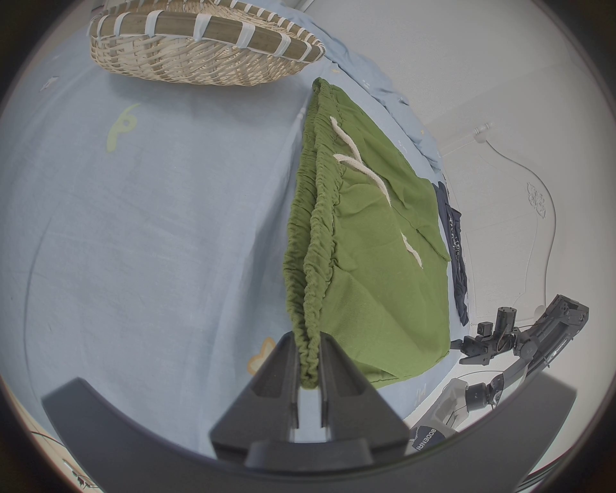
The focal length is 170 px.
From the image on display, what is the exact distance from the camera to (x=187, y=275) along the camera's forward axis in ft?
0.27

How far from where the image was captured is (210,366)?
7.6cm

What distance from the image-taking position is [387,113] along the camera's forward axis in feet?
1.62

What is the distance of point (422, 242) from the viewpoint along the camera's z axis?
0.893 feet

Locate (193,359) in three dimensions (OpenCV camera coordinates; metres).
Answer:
(-0.066, 0.064, 0.072)

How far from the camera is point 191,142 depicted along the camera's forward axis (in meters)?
0.10

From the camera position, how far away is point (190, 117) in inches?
3.88

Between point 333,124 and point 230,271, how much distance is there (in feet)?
0.55

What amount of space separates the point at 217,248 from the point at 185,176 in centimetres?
5.6

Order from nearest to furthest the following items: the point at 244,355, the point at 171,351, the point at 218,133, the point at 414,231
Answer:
the point at 171,351
the point at 244,355
the point at 218,133
the point at 414,231

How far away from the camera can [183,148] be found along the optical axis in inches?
3.69

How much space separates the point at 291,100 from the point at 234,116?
0.311 ft

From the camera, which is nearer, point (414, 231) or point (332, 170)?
point (332, 170)

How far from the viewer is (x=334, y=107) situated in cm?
16.7

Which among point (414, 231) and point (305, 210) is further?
point (414, 231)

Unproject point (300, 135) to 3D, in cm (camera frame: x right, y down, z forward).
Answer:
(-0.8, -12.1, 16.0)

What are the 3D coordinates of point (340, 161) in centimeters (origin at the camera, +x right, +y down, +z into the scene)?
(2.9, -7.5, 13.7)

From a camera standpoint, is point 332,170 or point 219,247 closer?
point 219,247

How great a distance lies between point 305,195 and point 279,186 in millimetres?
31

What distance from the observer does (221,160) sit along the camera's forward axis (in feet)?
0.36

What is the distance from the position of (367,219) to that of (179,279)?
5.80 inches

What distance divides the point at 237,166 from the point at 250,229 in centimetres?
5.3

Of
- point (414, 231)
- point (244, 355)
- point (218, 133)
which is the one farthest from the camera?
point (414, 231)
